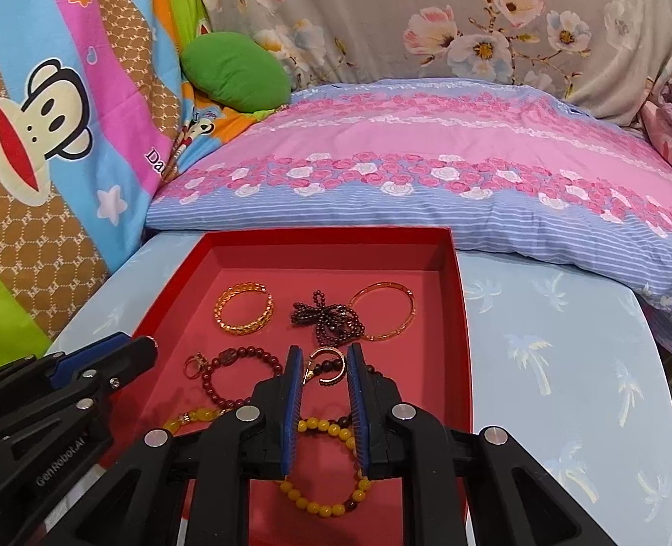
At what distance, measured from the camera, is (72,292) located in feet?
0.943

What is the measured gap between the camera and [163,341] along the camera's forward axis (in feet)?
0.756

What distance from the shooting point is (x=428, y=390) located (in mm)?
187

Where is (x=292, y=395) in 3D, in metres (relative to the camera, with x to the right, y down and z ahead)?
(-0.013, 0.038, 0.089)

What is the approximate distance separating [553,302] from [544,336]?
1.68 inches

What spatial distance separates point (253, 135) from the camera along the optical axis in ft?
1.965

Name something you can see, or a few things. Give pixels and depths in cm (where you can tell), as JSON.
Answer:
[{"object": "thin gold bangle", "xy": [383, 312]}, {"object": "red tray", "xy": [457, 305], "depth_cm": 19.1}, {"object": "dark red bead bracelet", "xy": [232, 378]}, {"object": "light blue palm-print sheet", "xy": [568, 368], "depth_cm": 17.1}, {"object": "gold chain cuff", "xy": [245, 308]}, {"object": "dark bead string", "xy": [332, 319]}]

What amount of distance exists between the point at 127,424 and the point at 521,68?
1.210 metres

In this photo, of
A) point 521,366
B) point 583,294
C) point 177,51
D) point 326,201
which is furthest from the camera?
point 177,51

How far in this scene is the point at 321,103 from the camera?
75.4 cm

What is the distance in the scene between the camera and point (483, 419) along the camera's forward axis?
163 mm

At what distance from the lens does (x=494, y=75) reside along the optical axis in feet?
2.412

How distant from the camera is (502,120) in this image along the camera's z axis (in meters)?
0.529

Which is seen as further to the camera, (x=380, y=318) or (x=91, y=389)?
(x=380, y=318)

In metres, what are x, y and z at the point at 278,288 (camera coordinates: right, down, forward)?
(-0.054, 0.015, 0.284)

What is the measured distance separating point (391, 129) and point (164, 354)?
50.2cm

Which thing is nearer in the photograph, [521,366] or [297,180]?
[521,366]

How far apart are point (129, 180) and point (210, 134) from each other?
0.865ft
